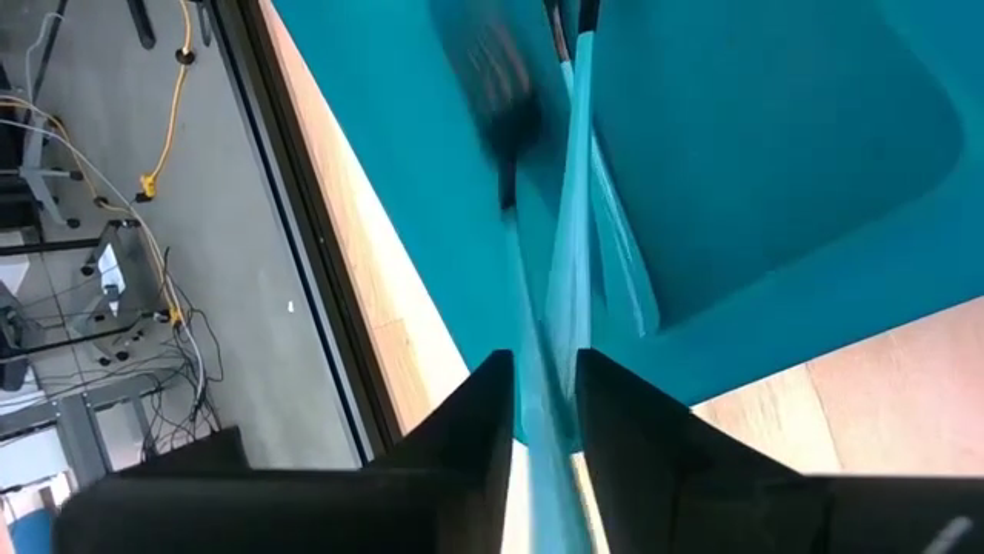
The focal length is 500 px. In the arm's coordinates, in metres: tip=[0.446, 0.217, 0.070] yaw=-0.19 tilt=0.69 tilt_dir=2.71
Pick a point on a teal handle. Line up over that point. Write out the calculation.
Teal handle: pixel (569, 293)
Where the gripper would land: (552, 363)
Gap right in the picture ≈ 0.000 m
Gap up in the picture ≈ 0.015 m
Picture right, in the arm's axes = (cos(yaw), sin(yaw)) = (cos(-0.19), sin(-0.19)) = (0.982, -0.189)
Picture up, in the arm's axes = (-sin(yaw), cos(yaw)) = (0.189, 0.982)
Move = gap right * picture right + gap up * picture up = 0.000 * (0.982, -0.189) + 0.015 * (0.189, 0.982) = (0.003, 0.015) m
New position = tip + move = (0.446, 0.217) + (0.003, 0.015) = (0.449, 0.232) m
Length of the move = sqrt(0.003^2 + 0.015^2) = 0.015 m
Lined up before moving (within 0.02 m)? 0.015 < 0.02, so yes
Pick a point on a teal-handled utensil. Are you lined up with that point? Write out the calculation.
Teal-handled utensil: pixel (568, 231)
Where the gripper would land: (552, 363)
Gap right in the picture ≈ -0.004 m
Gap up in the picture ≈ 0.029 m
Picture right, in the arm's axes = (cos(yaw), sin(yaw)) = (cos(-0.19), sin(-0.19)) = (0.982, -0.189)
Picture up, in the arm's axes = (-sin(yaw), cos(yaw)) = (0.189, 0.982)
Move = gap right * picture right + gap up * picture up = -0.004 * (0.982, -0.189) + 0.029 * (0.189, 0.982) = (0.002, 0.029) m
New position = tip + move = (0.446, 0.217) + (0.002, 0.029) = (0.448, 0.246) m
Length of the move = sqrt(0.002^2 + 0.029^2) = 0.029 m
Lined up (within 0.02 m)? 0.029 >= 0.02, so no
